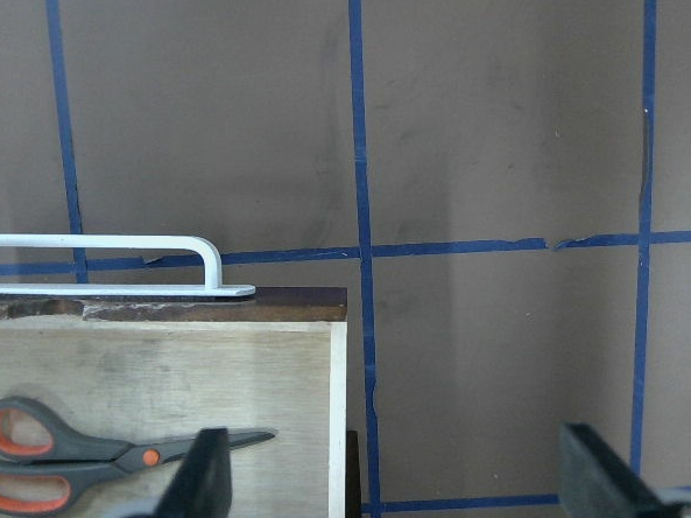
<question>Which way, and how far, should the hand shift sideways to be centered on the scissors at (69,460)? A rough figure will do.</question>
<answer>0.20 meters to the left</answer>
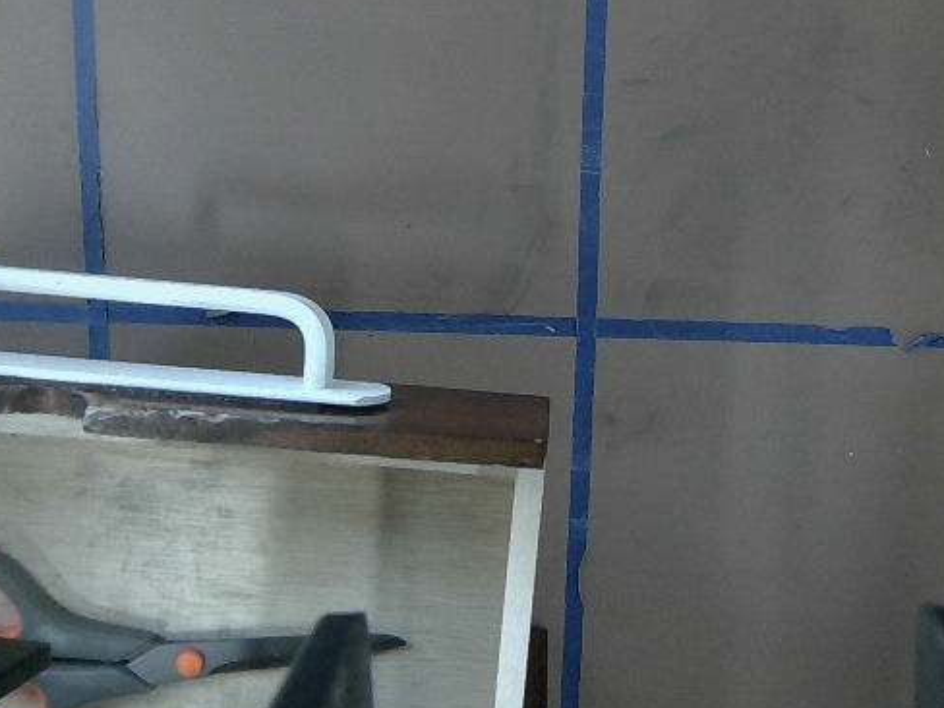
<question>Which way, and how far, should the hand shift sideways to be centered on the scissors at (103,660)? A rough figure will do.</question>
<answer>0.19 meters to the left</answer>
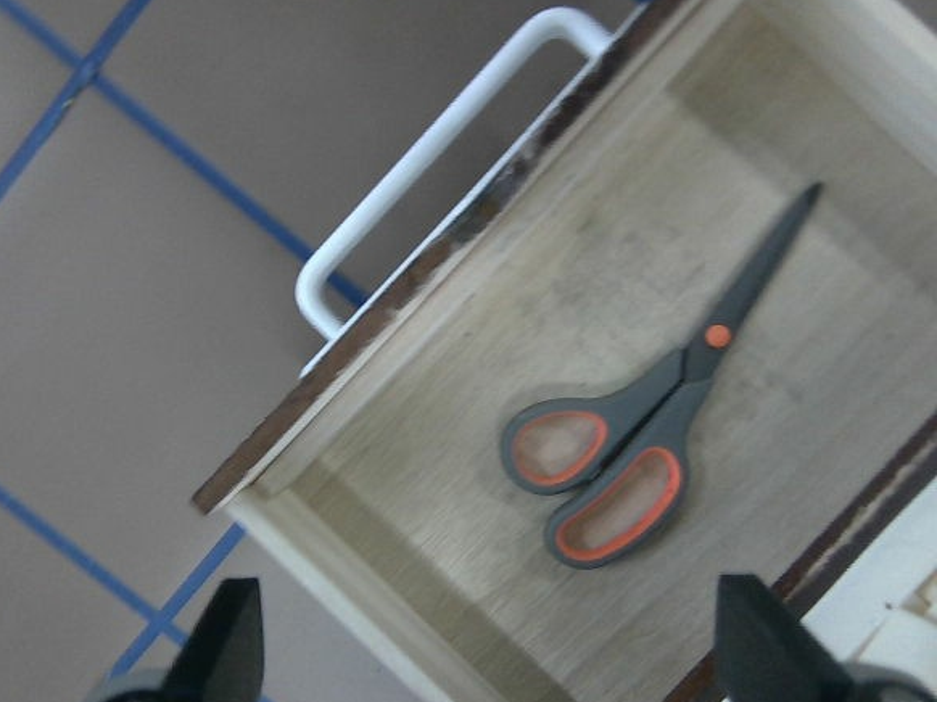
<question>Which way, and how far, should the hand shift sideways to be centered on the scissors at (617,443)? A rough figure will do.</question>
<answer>0.07 meters to the right</answer>
